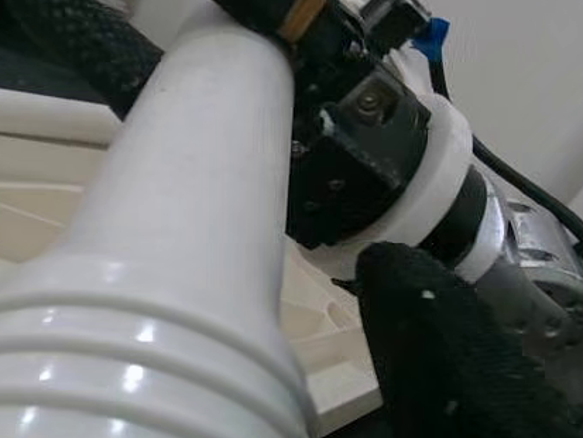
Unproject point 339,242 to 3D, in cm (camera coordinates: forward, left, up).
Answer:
(16.6, -1.4, -0.7)

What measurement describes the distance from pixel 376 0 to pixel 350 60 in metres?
0.021

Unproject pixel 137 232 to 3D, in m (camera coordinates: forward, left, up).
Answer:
(0.069, 0.019, -0.002)

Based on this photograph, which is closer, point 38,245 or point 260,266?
point 260,266

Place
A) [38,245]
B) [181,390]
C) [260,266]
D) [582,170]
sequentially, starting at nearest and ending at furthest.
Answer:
1. [181,390]
2. [260,266]
3. [38,245]
4. [582,170]

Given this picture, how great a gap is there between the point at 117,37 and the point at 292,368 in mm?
110

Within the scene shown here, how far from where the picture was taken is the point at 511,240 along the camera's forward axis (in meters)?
0.180

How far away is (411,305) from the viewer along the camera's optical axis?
8.2 centimetres

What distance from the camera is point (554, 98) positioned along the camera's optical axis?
53.9 centimetres

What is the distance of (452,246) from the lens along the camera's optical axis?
0.171 metres

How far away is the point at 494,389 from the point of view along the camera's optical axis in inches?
2.64

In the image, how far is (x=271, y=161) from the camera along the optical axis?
0.347 feet

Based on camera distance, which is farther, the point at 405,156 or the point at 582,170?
the point at 582,170

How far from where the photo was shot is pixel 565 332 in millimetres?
190

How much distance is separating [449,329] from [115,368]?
0.044 m

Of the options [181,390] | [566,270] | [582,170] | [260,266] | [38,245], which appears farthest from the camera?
[582,170]

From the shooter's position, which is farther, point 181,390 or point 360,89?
point 360,89

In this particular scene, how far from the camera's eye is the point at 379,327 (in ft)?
0.296

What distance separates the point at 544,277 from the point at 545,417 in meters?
0.127

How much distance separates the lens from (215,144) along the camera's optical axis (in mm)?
95

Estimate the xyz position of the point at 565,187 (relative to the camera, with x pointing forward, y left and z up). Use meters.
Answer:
(0.535, -0.248, 0.029)

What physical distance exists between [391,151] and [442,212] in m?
0.021
